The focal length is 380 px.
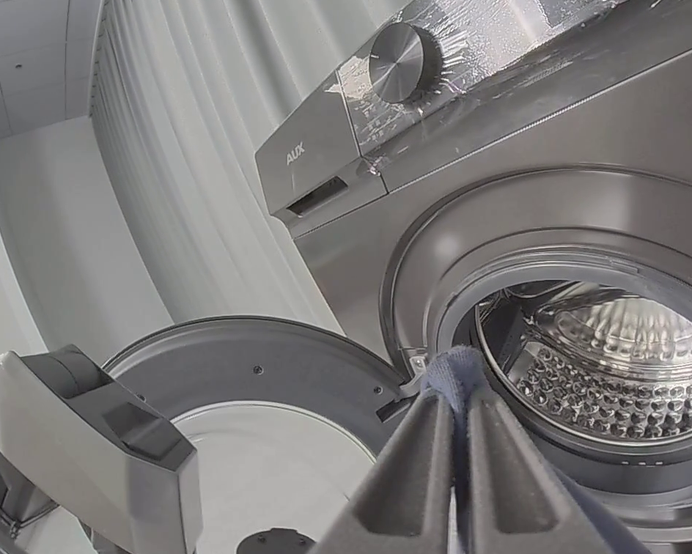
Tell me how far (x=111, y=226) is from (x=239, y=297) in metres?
2.482

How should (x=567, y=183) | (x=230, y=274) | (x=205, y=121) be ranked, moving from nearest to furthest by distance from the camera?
1. (x=567, y=183)
2. (x=205, y=121)
3. (x=230, y=274)

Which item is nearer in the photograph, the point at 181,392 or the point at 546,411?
the point at 181,392

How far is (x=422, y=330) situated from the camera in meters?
0.411

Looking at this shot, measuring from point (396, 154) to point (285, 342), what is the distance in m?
0.225

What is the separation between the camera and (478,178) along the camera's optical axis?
25.1 cm

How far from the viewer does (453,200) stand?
0.949ft

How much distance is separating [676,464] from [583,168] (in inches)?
14.22

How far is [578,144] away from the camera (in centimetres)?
18.6

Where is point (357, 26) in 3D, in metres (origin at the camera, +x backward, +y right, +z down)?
(-0.847, 0.000, -0.629)

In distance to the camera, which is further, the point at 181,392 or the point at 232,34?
the point at 232,34

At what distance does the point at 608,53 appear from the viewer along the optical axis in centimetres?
14.5

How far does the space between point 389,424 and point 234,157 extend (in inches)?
54.09

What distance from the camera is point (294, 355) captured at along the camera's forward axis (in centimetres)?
40.9

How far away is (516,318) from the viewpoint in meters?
0.627

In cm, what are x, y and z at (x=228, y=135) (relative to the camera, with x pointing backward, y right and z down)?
(-148.5, -49.3, -54.1)

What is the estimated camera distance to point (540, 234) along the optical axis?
0.823ft

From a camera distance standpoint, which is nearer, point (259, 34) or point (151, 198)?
point (259, 34)

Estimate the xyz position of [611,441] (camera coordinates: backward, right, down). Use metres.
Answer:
(-0.389, 0.305, 0.222)

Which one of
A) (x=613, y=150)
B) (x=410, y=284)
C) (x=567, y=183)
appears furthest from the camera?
(x=410, y=284)

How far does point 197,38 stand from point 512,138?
164.3 cm

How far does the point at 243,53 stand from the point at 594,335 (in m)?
1.335

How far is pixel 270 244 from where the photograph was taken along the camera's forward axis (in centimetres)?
161.1
